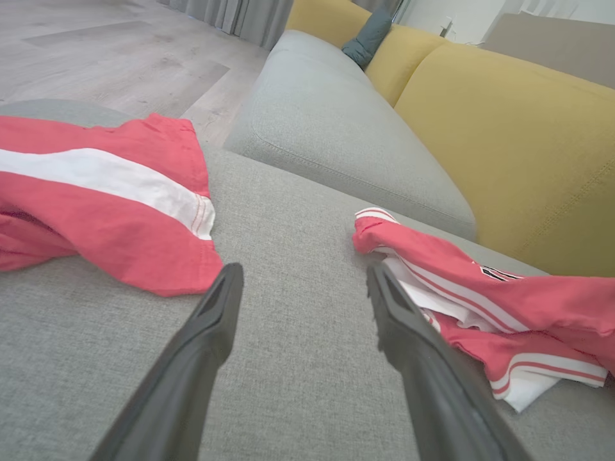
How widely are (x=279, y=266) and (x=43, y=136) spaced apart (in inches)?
7.32

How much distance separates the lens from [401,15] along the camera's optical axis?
9.511ft

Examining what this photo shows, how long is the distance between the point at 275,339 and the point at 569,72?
1368mm

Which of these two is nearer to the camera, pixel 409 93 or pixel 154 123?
pixel 154 123

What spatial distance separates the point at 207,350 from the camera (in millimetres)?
73

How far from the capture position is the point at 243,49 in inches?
109.23

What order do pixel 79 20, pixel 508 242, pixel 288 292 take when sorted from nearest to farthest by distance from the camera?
pixel 288 292 → pixel 508 242 → pixel 79 20

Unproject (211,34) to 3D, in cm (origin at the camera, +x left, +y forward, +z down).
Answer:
(84.0, 276.8, -172.7)

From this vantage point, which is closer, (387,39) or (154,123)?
(154,123)

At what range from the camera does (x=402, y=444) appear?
0.558ft

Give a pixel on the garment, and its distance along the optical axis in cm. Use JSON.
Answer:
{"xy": [566, 308], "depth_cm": 24.2}

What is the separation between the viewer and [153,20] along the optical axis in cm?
235.9

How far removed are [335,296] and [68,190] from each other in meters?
0.18

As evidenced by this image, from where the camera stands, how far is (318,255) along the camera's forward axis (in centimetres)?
26.8

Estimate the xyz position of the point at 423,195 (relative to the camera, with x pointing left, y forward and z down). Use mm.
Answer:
(-232, 634, -70)

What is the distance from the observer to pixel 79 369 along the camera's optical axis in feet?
0.45

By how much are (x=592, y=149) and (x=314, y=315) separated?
0.65 meters

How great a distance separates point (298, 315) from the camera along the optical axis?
0.686ft
